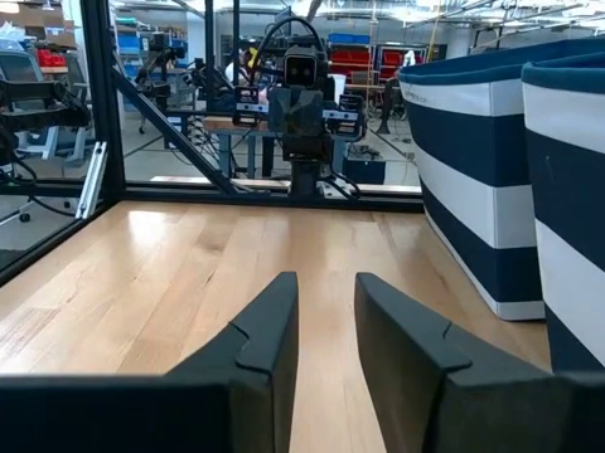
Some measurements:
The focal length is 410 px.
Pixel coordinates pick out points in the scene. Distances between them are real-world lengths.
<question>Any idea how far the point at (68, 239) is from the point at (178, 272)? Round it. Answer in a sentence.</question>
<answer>The 3D distance between the point at (68, 239) and the point at (178, 272) comes to 21 centimetres.</answer>
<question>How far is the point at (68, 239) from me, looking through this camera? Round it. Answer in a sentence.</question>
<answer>The point at (68, 239) lies at roughly 59 centimetres from the camera.</answer>
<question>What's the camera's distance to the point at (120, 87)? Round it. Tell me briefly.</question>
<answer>The point at (120, 87) sits 75 centimetres from the camera.</answer>
